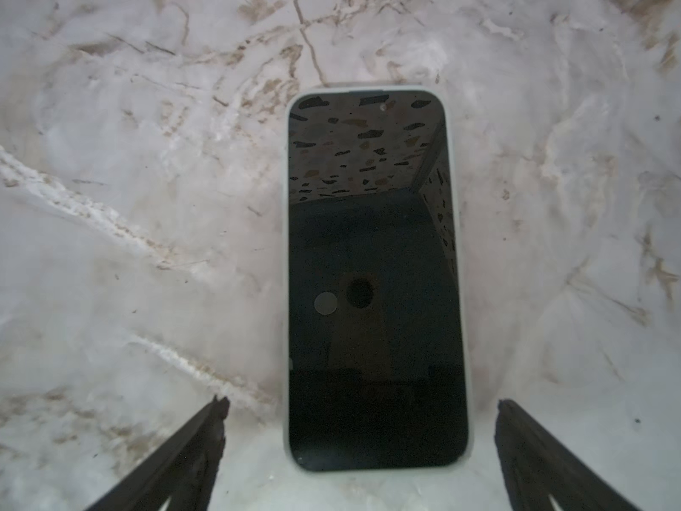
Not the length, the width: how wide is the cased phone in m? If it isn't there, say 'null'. Something like 0.070 metres.
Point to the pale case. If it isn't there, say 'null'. (287, 354)
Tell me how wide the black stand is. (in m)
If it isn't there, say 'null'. null
